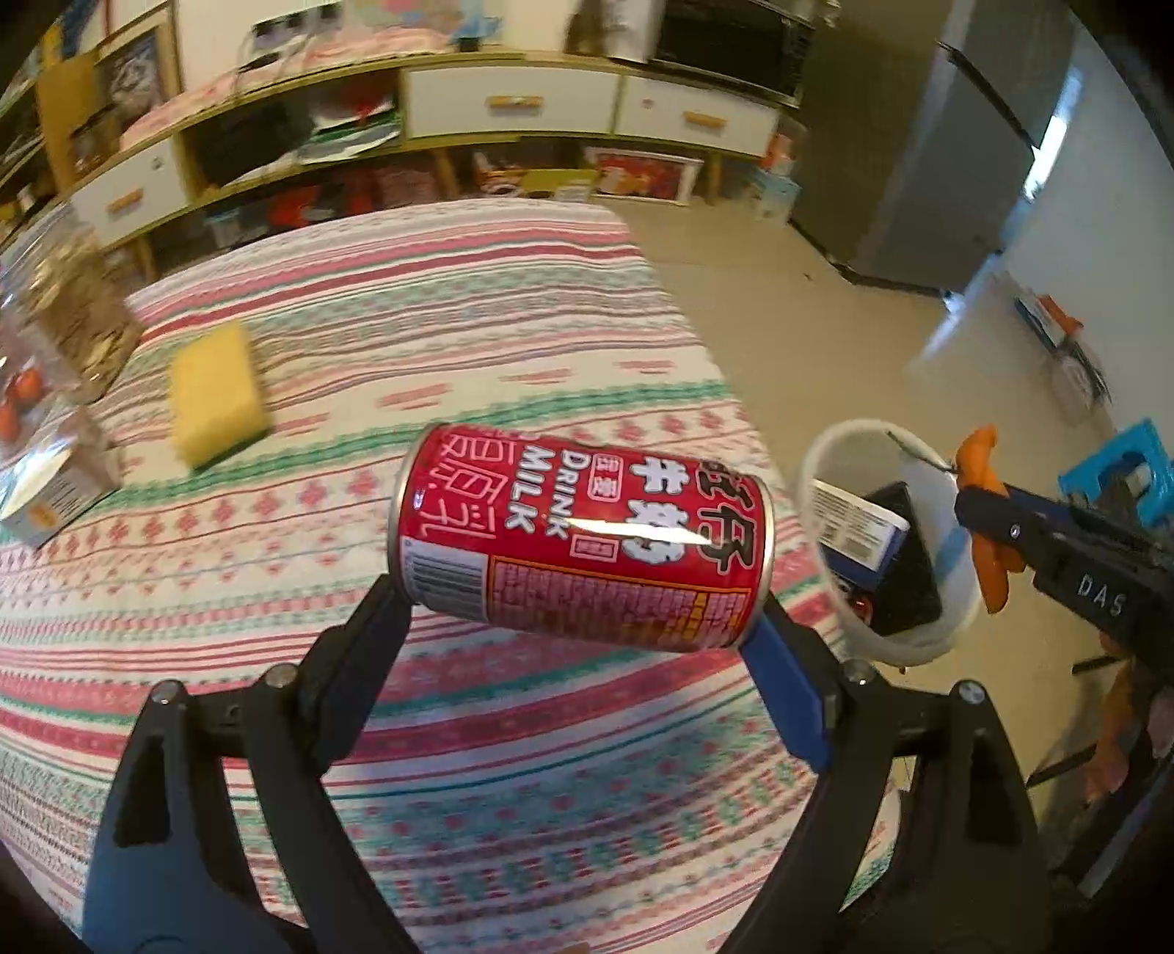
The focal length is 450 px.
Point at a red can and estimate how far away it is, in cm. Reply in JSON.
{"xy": [519, 531], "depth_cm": 8.6}
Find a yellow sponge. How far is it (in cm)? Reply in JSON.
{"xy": [218, 405], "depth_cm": 18.7}
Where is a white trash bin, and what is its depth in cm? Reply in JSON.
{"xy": [853, 455], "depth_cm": 30.6}
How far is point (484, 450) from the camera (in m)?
0.095
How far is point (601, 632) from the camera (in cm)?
9.1
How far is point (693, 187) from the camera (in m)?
1.144
